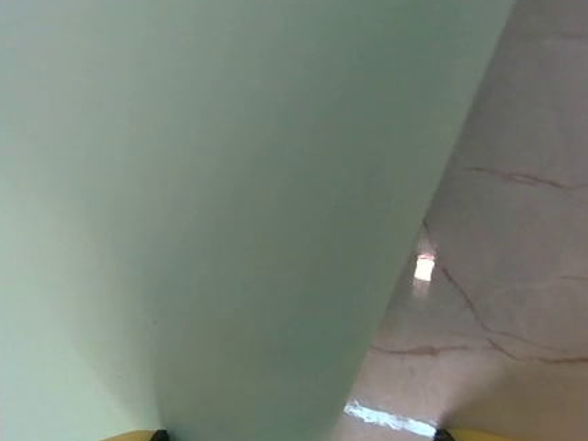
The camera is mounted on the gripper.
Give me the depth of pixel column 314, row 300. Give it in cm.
Close to 8.7 centimetres.
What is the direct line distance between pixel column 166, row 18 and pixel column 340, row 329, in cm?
Straight line: 5.4 centimetres.
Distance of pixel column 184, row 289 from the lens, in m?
Close to 0.097 metres.
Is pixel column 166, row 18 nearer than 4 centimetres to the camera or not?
no
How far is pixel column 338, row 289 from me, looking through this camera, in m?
0.084 metres from the camera.
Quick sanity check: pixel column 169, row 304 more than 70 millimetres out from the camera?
yes
